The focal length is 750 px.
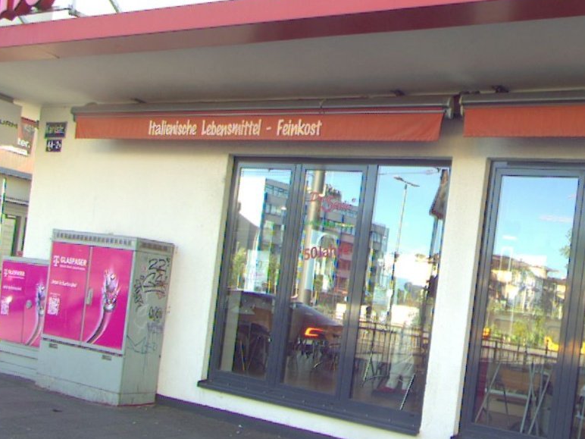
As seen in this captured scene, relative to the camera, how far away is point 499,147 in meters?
6.27

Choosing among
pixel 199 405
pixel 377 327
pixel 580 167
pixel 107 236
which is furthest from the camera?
pixel 377 327

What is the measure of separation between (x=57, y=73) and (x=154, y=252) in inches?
80.5

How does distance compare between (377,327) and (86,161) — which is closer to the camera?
(86,161)

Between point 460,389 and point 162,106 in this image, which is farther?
point 162,106

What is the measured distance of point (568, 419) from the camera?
555 cm

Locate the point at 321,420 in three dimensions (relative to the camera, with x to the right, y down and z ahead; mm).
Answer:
(279, 1834, 7023)

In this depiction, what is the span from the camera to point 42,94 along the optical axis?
9733 millimetres

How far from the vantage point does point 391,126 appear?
6.56 m

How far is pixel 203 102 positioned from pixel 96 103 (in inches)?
66.8

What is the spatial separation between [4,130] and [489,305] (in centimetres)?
676

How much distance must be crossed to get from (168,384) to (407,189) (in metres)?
7.96

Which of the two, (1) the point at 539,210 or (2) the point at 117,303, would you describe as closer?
(2) the point at 117,303

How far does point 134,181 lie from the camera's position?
30.0 feet

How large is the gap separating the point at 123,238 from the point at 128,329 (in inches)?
54.1

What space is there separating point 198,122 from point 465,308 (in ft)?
11.2

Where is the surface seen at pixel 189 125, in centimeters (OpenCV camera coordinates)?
(-101, -90, 809)

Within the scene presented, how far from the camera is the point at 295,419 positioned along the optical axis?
23.6 feet

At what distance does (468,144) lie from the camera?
6461 mm

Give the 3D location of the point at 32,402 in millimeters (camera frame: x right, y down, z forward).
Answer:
(-2885, 2009, 8853)

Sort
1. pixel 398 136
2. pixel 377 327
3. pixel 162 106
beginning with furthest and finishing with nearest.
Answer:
1. pixel 377 327
2. pixel 162 106
3. pixel 398 136

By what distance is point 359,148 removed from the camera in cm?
721

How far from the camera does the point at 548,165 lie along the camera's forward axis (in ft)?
19.9
